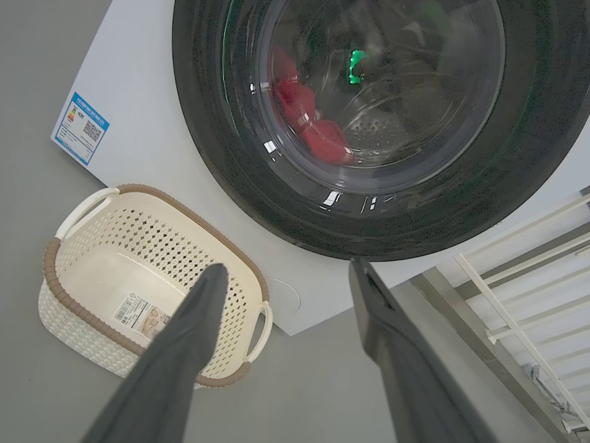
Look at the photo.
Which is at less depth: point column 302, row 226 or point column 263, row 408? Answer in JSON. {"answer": "point column 302, row 226"}
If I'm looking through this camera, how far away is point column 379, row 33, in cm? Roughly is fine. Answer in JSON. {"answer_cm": 40}
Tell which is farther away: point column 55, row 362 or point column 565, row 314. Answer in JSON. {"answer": "point column 565, row 314"}
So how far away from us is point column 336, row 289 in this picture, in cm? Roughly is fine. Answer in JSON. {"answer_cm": 55}
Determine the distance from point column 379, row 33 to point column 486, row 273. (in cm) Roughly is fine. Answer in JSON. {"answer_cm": 134}
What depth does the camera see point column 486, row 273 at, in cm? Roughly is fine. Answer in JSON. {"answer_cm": 140}
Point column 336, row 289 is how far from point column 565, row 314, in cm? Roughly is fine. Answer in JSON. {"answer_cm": 134}
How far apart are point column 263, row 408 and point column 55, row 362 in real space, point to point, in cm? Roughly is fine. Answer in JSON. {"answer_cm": 33}
